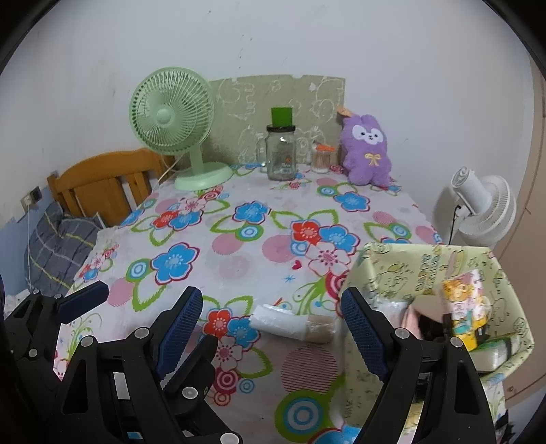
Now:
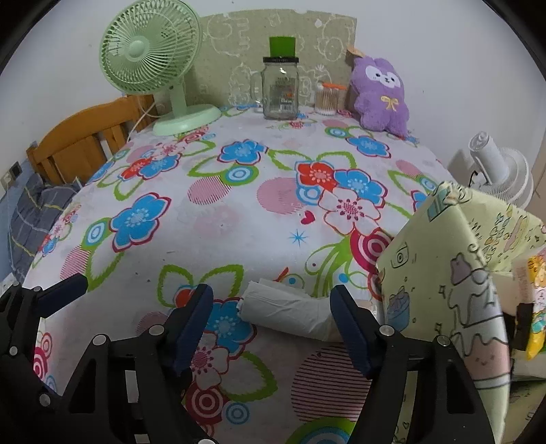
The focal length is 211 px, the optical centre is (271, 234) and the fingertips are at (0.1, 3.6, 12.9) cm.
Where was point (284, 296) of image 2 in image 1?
[279, 314]
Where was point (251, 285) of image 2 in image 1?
[258, 307]
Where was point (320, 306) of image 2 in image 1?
[301, 320]
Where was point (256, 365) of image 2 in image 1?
[260, 356]
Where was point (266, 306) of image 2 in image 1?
[267, 320]
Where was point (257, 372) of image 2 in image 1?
[260, 359]
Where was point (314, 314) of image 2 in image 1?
[297, 324]
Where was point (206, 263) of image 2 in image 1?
[228, 294]
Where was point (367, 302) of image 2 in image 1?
[333, 320]
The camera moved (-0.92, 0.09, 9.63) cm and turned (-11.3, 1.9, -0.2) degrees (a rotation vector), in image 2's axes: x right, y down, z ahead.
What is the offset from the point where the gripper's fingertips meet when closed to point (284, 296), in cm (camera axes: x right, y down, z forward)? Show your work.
Same point in image 1: (279, 314)
Lens distortion: too large to triangulate
Depth by eye ~ 13.3 cm
Right of the camera ~ 0.9 cm
Down from the camera ~ 4.1 cm
Offset = (right, down, depth) - fingertips = (0.9, 4.1, 13.3) - (0.1, 3.6, 12.9) = (0.8, 0.5, 0.4) cm
Between the fingers? yes
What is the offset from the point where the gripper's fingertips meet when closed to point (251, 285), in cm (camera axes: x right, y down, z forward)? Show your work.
Same point in image 1: (258, 307)
Lens distortion: too large to triangulate
Depth by eye ~ 13.6 cm
Right of the camera = (x - centre x) * depth / focal length = (251 - 271) * 13.6 / 211 = -1.3 cm
Down from the camera = (y - centre y) * depth / focal length = (285 - 234) * 13.6 / 211 = 3.3 cm
Offset = (right, down, depth) - fingertips = (-1.3, 3.3, 13.6) - (0.1, 3.6, 12.9) = (-1.4, -0.3, 0.7) cm
Between the fingers? maybe
